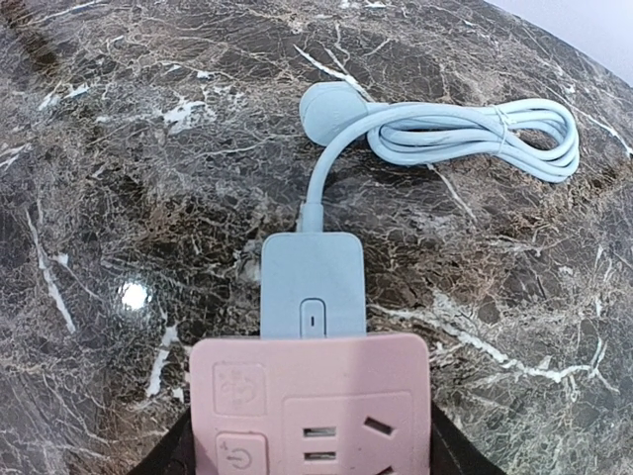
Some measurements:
Along the viewing direction, how far away is pixel column 466, row 203? Reply in plain English. Answer: Maybe 195 mm.
What depth would a depth sensor at the camera report for pixel column 399, row 97? Reply in plain English. Answer: Looks like 213 mm.
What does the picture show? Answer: A gripper holds a pink socket block above a dark veined marble surface, where a light blue power strip lies with its cable coiled.
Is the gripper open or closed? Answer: It appears to be closed around the pink socket block.
Distance from camera: which is greater, pixel column 464, row 388 or pixel column 445, row 422? Reply in plain English. Answer: Pixel column 464, row 388 lies farther out.
